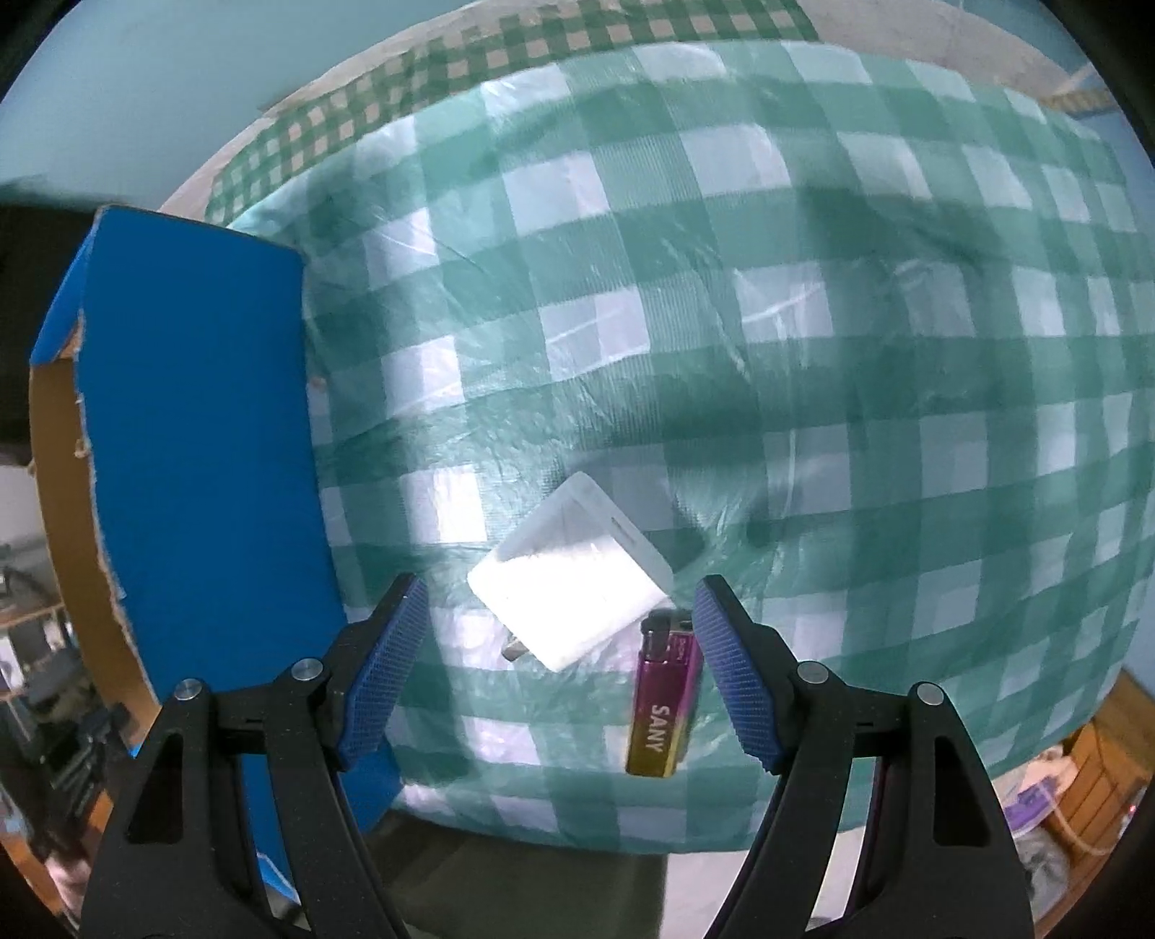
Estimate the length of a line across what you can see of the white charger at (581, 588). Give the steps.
Actual size ~ 4.7 cm
Opposite edges: (521, 523), (620, 631)
Apparent size = sqrt((620 - 521)**2 + (631 - 523)**2) = 147 px
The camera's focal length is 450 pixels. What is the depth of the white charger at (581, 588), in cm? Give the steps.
Depth = focal length * actual size / apparent size = 450 * 4.7 / 147 = 14.4 cm
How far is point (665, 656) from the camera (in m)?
0.149
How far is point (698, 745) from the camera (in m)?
0.161
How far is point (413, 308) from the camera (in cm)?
16.5
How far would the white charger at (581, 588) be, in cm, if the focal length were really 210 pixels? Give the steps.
Depth = focal length * actual size / apparent size = 210 * 4.7 / 147 = 6.7 cm
